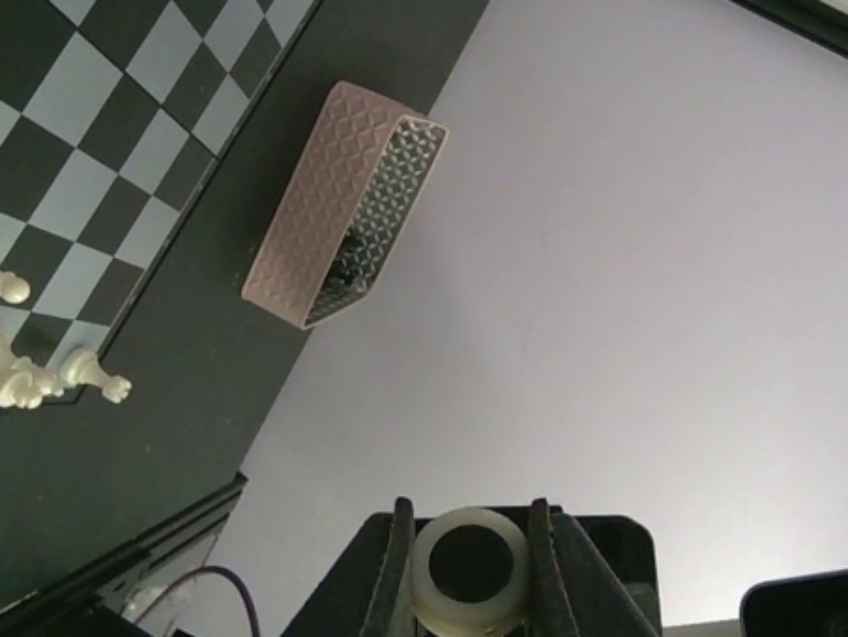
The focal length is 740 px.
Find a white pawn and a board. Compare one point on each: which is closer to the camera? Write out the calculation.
White pawn: at (79, 371), depth ≈ 32.7 cm
Board: at (87, 6), depth ≈ 23.1 cm
Compare the depths: 23.1 < 32.7
Answer: board
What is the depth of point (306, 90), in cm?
45.5
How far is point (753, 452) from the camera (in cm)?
77.5
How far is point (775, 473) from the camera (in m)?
0.773
